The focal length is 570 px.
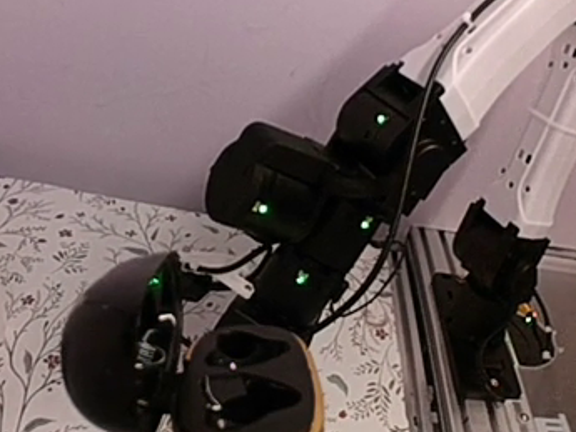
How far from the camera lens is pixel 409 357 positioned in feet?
1.82

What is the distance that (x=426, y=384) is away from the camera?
52.6 cm

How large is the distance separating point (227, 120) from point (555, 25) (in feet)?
1.48

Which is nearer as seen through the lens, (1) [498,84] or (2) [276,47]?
(1) [498,84]

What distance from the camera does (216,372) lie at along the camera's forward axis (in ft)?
0.27

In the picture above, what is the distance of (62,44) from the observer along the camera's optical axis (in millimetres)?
683

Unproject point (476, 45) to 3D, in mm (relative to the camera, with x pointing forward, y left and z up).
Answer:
(359, -129, 113)

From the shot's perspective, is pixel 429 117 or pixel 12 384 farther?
pixel 12 384

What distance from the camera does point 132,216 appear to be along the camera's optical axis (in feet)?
2.29

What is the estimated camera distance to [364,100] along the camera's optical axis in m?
0.38

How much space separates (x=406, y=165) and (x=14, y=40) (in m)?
0.59

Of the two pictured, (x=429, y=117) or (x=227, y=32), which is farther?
(x=227, y=32)

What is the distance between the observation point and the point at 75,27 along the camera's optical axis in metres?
0.67

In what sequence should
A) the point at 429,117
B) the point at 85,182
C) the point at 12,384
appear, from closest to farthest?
the point at 429,117 → the point at 12,384 → the point at 85,182

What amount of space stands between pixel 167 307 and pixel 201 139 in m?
0.67

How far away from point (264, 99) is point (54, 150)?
1.033 feet

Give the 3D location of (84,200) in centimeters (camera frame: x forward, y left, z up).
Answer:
(70.6, 26.4, 1.8)

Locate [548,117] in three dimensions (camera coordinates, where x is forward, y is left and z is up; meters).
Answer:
(0.463, -0.231, 0.084)

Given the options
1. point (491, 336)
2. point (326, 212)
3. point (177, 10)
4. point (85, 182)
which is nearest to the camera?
point (326, 212)

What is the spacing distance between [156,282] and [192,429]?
25mm

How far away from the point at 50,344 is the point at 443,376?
1.237 feet

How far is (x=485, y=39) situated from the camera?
0.36 meters

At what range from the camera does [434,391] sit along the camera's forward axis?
51.8 centimetres
